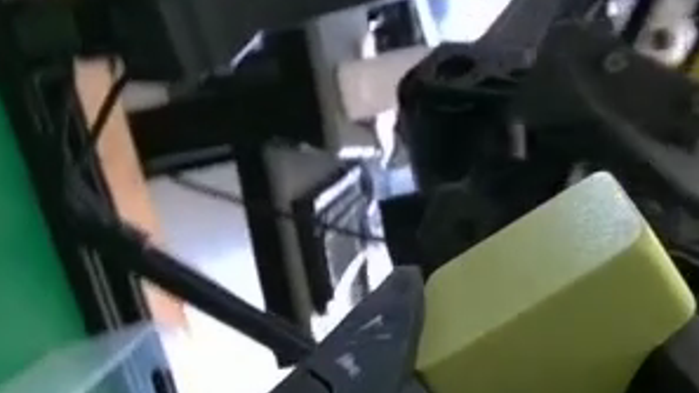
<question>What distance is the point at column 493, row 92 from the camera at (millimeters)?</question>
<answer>I'd say 320 mm.</answer>
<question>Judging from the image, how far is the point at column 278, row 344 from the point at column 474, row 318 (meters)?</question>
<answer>Just about 0.51 m.</answer>
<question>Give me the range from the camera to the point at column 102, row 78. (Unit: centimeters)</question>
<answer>Approximately 66 cm.</answer>
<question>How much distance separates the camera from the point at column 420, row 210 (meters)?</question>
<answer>Roughly 0.32 m from the viewpoint.</answer>
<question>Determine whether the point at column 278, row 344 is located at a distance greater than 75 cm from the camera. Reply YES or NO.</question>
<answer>NO</answer>
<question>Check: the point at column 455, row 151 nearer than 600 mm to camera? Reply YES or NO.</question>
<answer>YES</answer>
